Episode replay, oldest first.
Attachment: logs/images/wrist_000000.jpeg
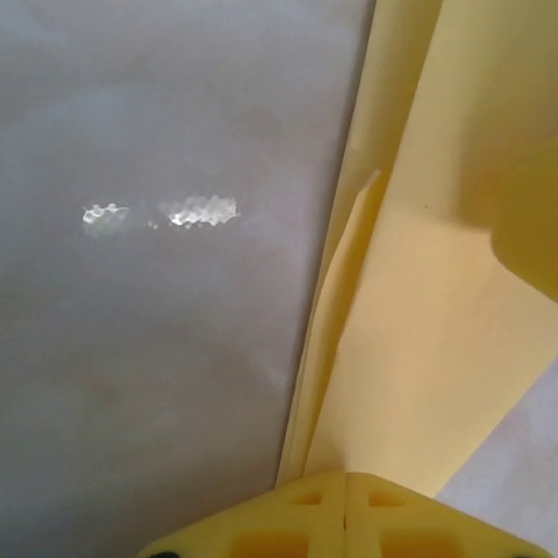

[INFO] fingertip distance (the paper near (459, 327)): 3.8 cm
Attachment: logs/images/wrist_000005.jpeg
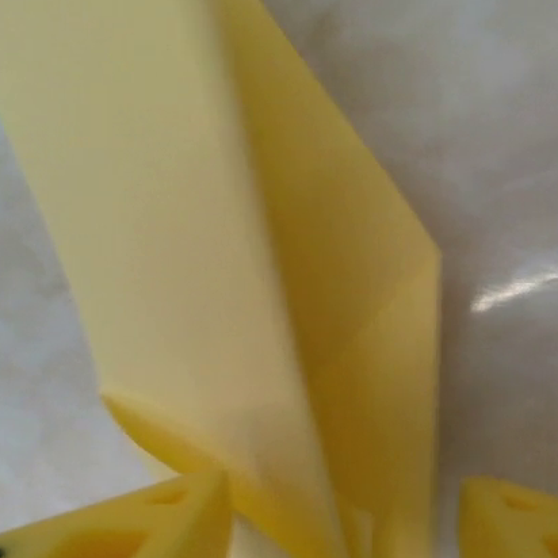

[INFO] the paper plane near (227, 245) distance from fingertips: 5.2 cm
